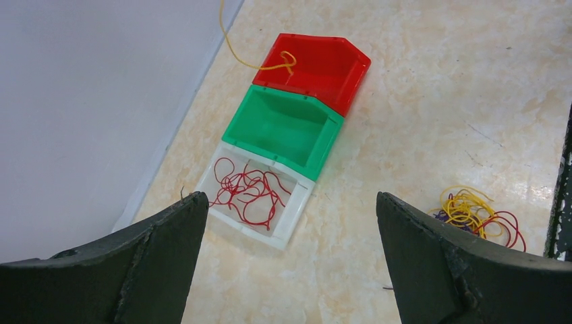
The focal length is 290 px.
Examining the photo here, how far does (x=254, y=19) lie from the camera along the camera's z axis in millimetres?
740

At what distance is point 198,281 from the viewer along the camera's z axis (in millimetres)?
529

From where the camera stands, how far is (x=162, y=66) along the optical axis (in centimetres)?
67.3

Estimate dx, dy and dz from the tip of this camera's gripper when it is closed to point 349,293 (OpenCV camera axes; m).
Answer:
(0.086, 0.171, 0.273)

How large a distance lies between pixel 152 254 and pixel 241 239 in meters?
0.45

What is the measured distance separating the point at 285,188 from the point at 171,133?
0.36m

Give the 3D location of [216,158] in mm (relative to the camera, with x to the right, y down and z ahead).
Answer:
(-133, -6, 520)

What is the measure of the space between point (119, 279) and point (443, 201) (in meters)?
0.43

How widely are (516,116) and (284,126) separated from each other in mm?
373

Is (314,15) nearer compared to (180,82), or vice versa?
(314,15)

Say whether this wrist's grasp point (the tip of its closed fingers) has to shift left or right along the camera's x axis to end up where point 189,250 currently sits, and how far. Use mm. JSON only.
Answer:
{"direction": "left", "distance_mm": 43}

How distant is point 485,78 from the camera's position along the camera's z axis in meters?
0.45

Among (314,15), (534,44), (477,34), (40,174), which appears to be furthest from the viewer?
(314,15)

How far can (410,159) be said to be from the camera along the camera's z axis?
456mm

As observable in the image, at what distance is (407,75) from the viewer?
0.51m

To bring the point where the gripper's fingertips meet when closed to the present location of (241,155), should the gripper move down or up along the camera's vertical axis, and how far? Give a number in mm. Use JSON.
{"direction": "up", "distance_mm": 31}

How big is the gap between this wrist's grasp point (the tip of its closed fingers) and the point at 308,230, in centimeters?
34.6

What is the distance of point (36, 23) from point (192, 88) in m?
0.32

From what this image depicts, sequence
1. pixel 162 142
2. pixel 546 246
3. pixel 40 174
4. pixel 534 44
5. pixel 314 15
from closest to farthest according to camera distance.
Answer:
pixel 546 246 → pixel 534 44 → pixel 40 174 → pixel 314 15 → pixel 162 142

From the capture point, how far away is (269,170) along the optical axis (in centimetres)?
54.0

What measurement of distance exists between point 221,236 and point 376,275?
283 mm

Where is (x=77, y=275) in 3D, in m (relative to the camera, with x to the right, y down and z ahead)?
(-0.044, 0.024, 0.060)

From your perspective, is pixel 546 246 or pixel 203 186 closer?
pixel 546 246

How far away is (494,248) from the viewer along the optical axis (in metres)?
0.08

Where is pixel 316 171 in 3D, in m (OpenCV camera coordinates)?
(0.041, 0.016, 0.477)

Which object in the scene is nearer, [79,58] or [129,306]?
[129,306]

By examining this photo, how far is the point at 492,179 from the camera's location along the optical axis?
1.317ft
